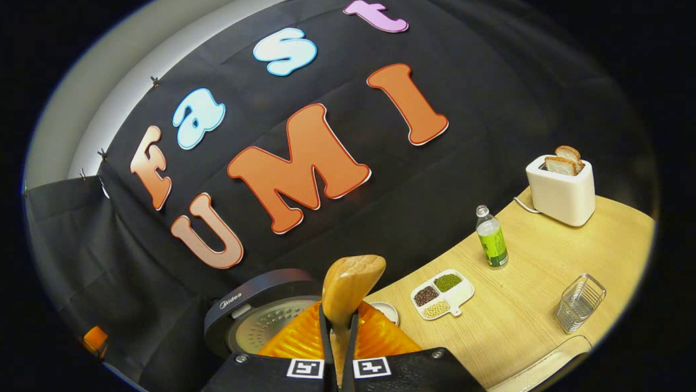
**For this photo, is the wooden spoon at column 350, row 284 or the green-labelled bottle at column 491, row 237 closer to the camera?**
The wooden spoon

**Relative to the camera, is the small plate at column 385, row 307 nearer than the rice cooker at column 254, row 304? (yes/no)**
No

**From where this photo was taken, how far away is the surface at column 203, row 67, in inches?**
Around 21.1 inches

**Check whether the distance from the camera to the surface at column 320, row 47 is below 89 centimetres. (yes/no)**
Yes

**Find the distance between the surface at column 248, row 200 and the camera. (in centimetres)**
Around 64.7 centimetres

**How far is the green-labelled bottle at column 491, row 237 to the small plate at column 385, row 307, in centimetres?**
Around 38.8 centimetres

